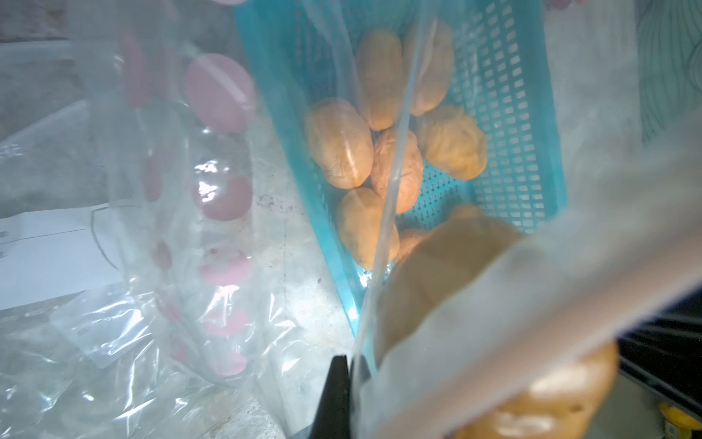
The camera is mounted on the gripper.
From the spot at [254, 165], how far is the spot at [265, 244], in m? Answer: They're about 0.086 m apart.
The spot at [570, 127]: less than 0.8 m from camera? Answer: Yes
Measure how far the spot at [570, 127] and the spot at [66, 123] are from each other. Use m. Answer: Close to 0.656 m.
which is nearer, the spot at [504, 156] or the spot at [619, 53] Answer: The spot at [504, 156] is in front.
